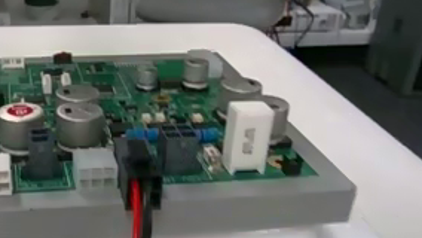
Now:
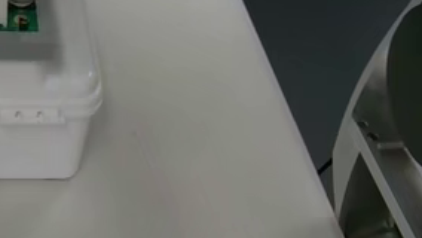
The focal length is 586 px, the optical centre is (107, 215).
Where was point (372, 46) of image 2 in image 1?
out of view
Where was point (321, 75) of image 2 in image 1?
out of view
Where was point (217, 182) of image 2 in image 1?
out of view
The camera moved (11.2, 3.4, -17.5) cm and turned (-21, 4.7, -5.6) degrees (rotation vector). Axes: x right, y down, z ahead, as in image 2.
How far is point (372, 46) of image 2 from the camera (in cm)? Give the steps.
Same point in image 1: out of view, so can't triangulate
Depth by eye ≈ 195.3 cm
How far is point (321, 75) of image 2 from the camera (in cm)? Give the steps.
Same point in image 1: out of view, so can't triangulate
Depth by eye ≈ 181.2 cm
